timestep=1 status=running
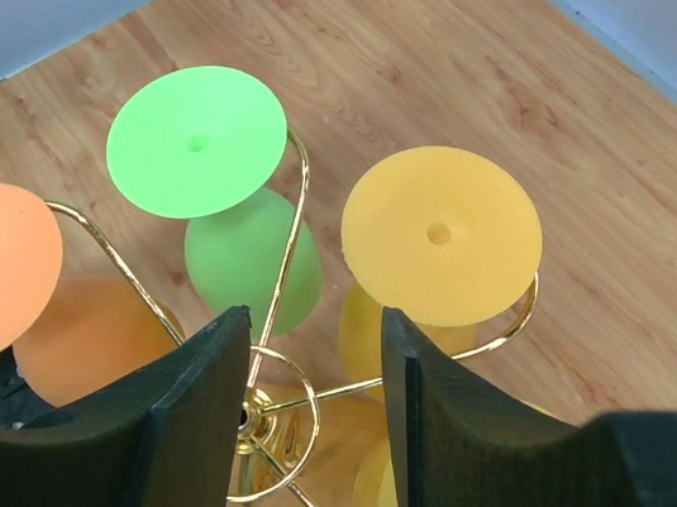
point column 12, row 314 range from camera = 19.6 cm
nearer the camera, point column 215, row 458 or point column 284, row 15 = Point column 215, row 458
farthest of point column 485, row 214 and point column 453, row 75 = Point column 453, row 75
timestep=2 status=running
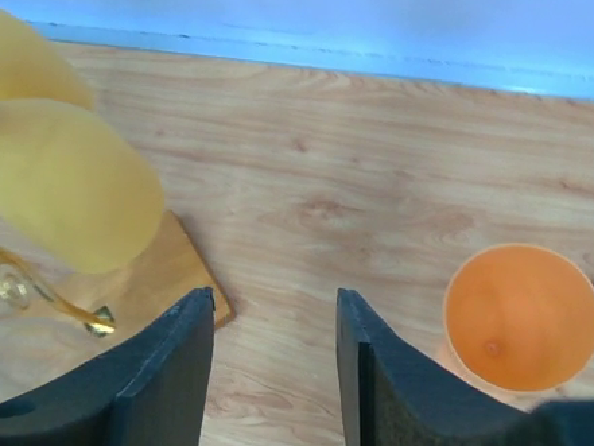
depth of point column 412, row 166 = 53.5 cm
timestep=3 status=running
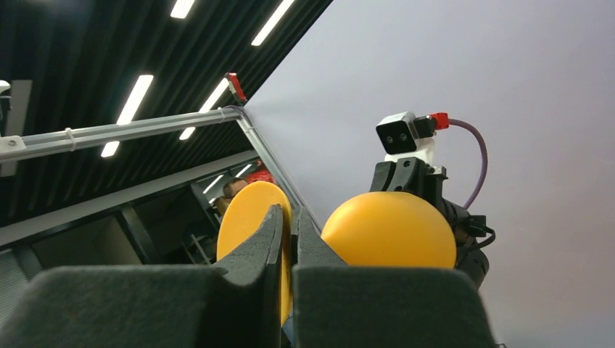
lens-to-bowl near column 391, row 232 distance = 20.5 cm
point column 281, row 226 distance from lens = 11.4 cm
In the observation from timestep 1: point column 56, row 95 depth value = 63.7 cm
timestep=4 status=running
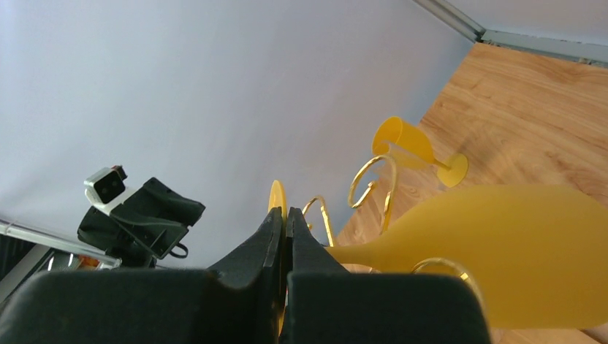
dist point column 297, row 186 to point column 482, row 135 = 49.1 cm
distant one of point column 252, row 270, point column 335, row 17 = Point column 335, row 17
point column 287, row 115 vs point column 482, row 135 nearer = Point column 482, row 135
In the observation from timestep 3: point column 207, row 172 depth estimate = 460.4 cm
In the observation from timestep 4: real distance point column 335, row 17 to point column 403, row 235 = 65.9 cm
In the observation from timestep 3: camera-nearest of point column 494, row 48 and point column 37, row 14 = Point column 494, row 48
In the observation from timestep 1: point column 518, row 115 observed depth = 63.8 cm
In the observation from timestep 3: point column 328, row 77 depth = 81.0 cm
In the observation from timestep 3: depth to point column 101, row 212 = 352.8 cm
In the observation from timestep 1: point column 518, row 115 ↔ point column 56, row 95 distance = 54.6 cm
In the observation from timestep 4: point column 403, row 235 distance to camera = 16.2 cm
